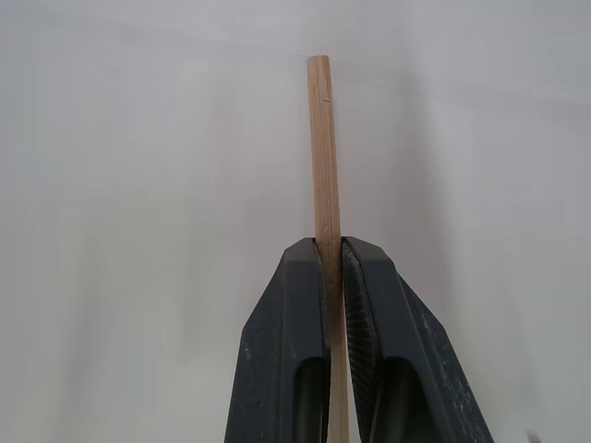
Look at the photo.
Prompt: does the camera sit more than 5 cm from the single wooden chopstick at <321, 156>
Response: yes

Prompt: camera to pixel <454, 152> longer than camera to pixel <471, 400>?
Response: yes

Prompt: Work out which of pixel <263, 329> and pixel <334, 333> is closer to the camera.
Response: pixel <263, 329>

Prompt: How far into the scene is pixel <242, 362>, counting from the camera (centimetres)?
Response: 6.0

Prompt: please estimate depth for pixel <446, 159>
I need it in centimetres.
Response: 15.5

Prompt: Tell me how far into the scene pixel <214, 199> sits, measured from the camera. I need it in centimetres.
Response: 14.0

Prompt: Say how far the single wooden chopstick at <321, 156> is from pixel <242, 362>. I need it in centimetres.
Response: 6.0

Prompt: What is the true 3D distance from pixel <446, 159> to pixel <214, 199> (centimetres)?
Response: 9.8

